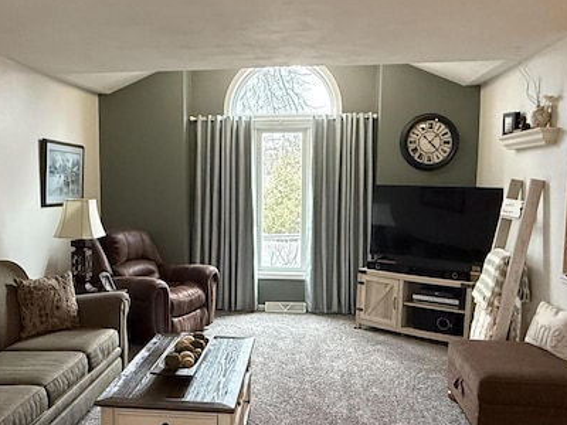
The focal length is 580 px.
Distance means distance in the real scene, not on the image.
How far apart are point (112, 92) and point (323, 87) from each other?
231cm

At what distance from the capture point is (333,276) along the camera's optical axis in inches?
250

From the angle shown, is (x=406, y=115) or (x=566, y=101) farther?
(x=406, y=115)

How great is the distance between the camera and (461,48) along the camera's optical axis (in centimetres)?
413

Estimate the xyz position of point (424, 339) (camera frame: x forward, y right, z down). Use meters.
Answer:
(5.53, 1.31, 1.19)

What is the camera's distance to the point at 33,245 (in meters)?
4.80

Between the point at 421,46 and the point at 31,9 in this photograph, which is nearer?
the point at 31,9

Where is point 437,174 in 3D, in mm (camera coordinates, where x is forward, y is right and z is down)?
(6213, 1583, -385)

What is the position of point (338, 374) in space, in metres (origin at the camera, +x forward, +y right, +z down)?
(4.44, 0.41, 1.24)

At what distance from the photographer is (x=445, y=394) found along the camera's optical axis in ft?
13.4

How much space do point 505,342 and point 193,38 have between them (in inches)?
111

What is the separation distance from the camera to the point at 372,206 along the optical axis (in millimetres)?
5996

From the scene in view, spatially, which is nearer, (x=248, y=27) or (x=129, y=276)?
(x=248, y=27)

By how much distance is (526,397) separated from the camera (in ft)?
10.7

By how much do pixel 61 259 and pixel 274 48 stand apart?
9.59 feet

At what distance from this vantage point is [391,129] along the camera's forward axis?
244 inches

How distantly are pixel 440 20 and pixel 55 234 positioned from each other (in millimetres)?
3321

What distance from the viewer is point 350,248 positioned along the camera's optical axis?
20.8ft

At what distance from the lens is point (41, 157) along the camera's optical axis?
4.89 meters

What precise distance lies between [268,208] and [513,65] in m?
2.84

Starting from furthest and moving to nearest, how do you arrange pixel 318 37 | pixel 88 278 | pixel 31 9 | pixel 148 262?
pixel 148 262, pixel 88 278, pixel 318 37, pixel 31 9

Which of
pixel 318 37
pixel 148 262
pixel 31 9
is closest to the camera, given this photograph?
pixel 31 9

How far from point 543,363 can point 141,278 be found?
3133 millimetres
